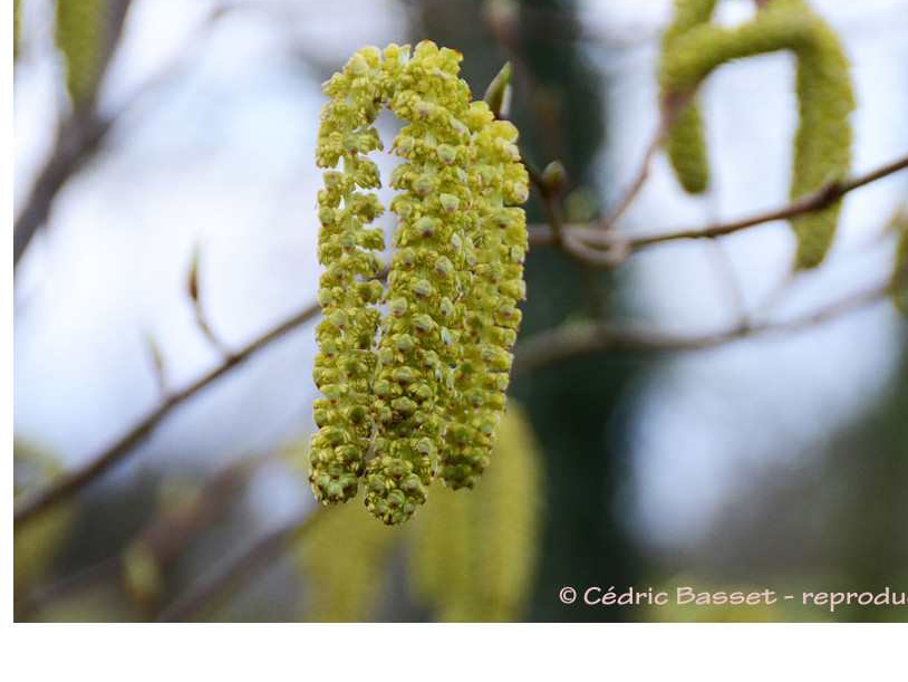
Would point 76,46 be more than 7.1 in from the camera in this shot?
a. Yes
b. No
a
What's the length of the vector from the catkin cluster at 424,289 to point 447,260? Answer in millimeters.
4 mm.
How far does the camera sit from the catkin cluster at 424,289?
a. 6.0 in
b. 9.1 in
a
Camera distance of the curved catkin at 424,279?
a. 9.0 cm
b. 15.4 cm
b
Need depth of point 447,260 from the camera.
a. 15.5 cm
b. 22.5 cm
a
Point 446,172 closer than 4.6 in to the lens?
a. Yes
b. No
b
